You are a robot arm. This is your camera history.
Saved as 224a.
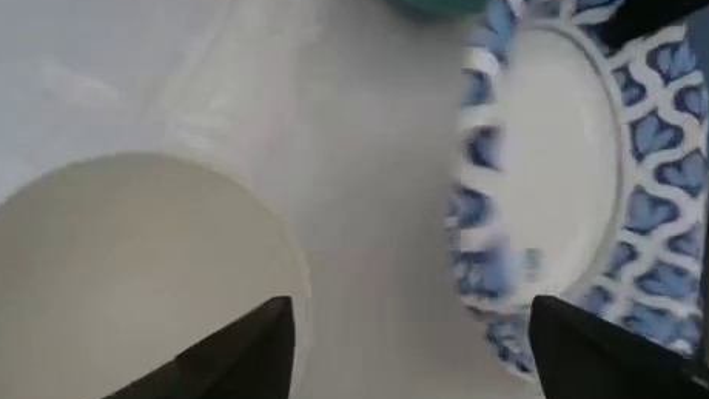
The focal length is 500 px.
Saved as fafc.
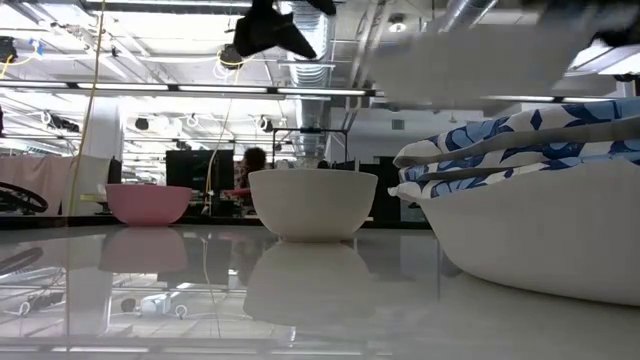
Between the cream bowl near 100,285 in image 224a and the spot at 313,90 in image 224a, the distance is 20.8 centimetres.
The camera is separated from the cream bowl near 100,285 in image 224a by 28.4 centimetres.
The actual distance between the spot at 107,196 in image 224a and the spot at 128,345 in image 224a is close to 9.0 centimetres.
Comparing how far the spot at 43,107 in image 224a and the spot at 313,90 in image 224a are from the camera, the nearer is the spot at 43,107 in image 224a.
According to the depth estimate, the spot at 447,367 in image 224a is 35.9 centimetres from the camera.
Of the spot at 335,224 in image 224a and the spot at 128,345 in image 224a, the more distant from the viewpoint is the spot at 335,224 in image 224a.
